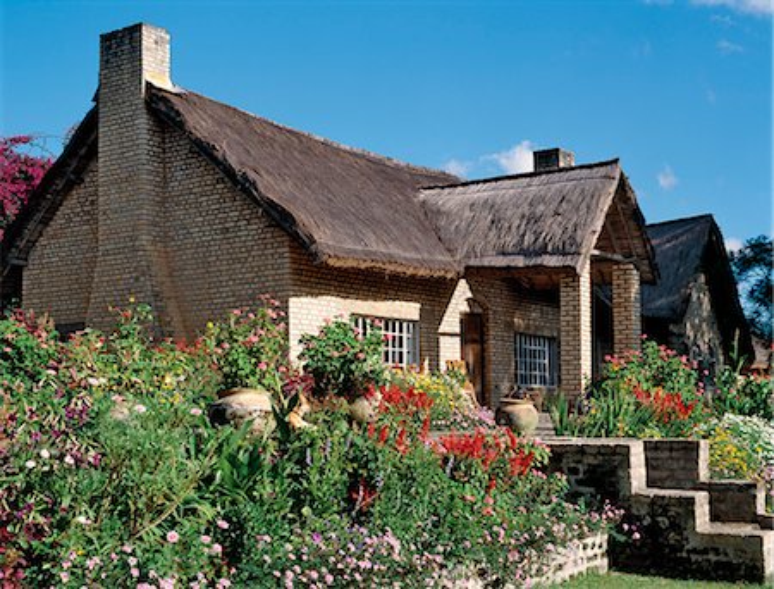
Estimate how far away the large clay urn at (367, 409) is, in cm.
999.2
